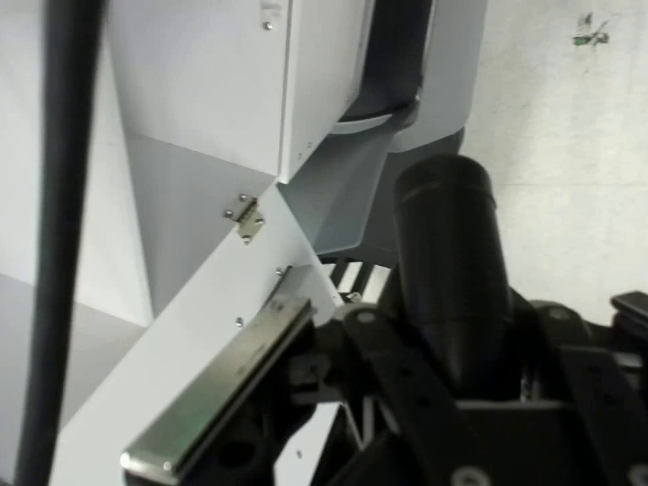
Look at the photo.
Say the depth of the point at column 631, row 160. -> Around 1.196 meters.
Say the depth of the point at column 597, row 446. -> Around 0.072 meters.
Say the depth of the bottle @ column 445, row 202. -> Around 0.143 meters.
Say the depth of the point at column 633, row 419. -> Around 0.078 meters.
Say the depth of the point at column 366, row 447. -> Around 0.087 meters.
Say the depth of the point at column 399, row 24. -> Around 0.723 meters.
